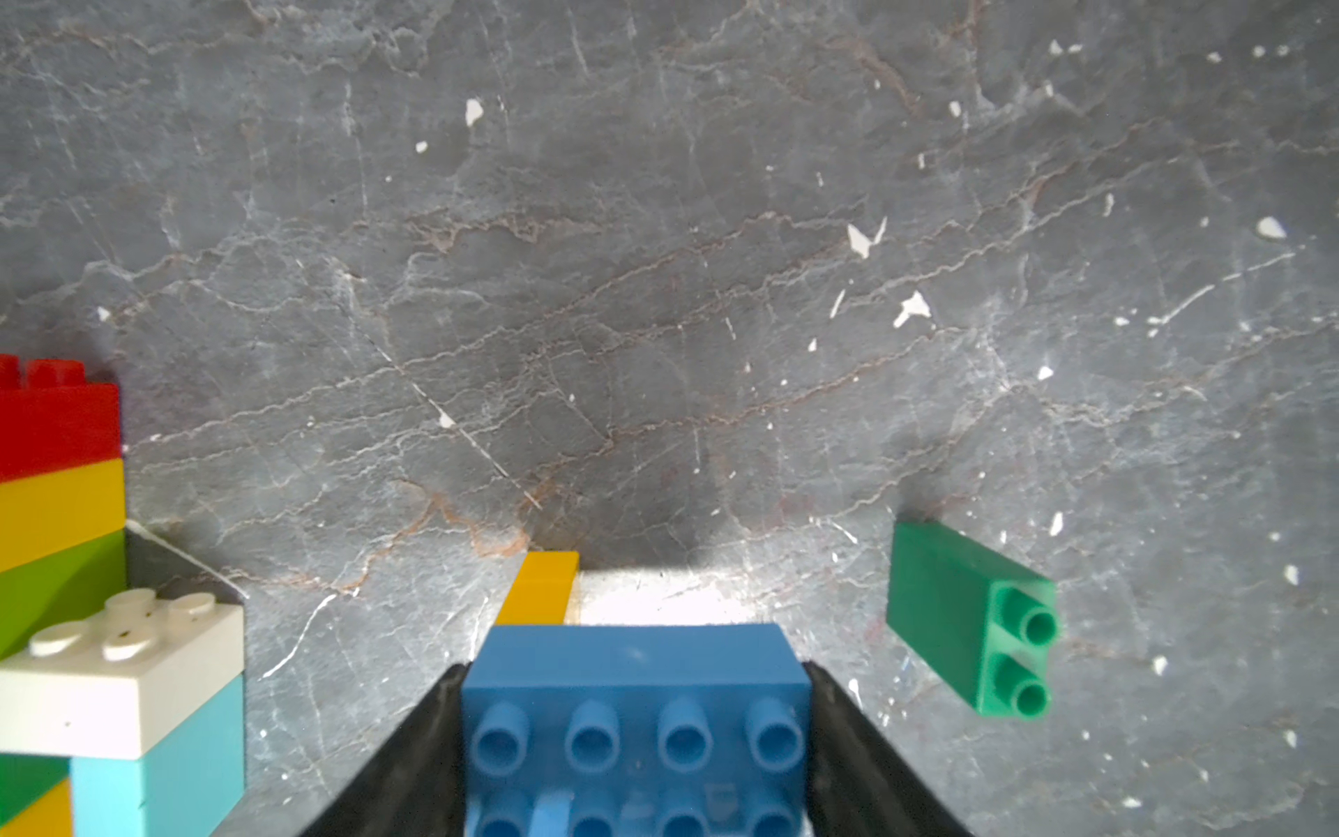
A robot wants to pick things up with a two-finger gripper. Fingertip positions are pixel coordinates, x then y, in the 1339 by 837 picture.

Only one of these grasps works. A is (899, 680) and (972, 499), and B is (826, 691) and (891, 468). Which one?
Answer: A

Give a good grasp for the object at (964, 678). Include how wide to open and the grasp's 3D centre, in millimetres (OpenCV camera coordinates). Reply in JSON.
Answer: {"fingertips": [[916, 702], [967, 479]], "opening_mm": 63, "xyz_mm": [85, 46, 134]}

